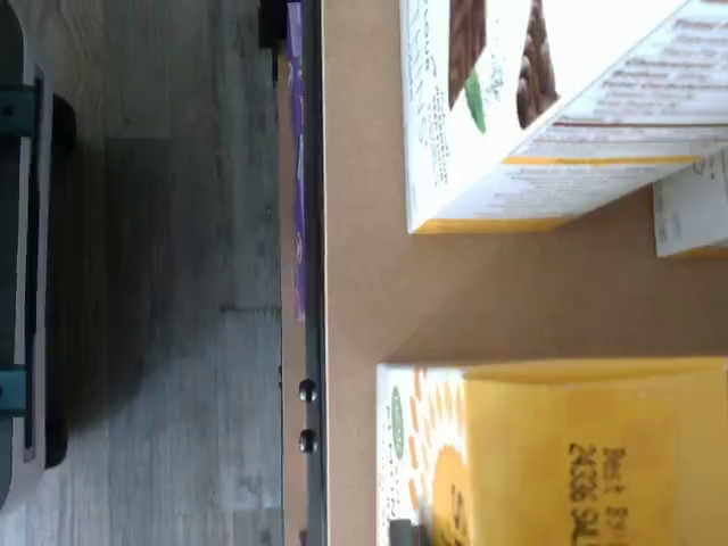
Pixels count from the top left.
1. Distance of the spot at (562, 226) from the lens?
Its depth is about 25.1 centimetres.
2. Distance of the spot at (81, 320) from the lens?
Its depth is about 91.7 centimetres.
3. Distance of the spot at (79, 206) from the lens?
Its depth is about 93.2 centimetres.
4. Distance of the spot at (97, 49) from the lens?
Its depth is about 95.9 centimetres.
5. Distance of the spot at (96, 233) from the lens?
Its depth is about 93.1 centimetres.
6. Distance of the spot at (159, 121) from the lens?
Its depth is about 96.1 centimetres.
